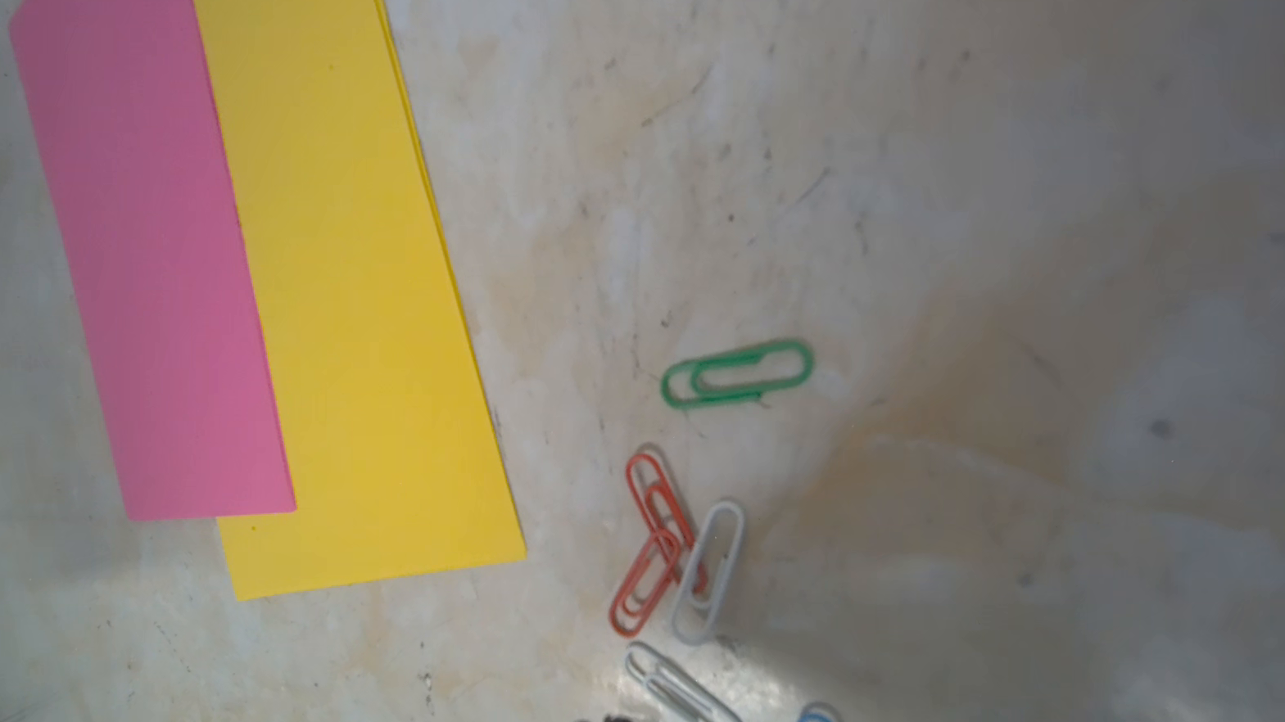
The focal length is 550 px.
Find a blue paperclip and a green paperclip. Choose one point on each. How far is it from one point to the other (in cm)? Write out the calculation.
Blue paperclip: pixel (814, 710), depth ≈ 10.1 cm
Green paperclip: pixel (738, 358), depth ≈ 9.9 cm
Offset across the image ≈ 6.2 cm
Depth offset = 10.1 - 9.9 = 0.2 cm
Straight-line distance = √(offset across the image² + depth offset²) = √(6.2² + 0.2²) = 6.2 cm
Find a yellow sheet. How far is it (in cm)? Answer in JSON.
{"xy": [394, 458], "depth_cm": 15.1}
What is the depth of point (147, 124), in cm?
19.0
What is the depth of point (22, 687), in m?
0.41
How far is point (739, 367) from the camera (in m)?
0.10
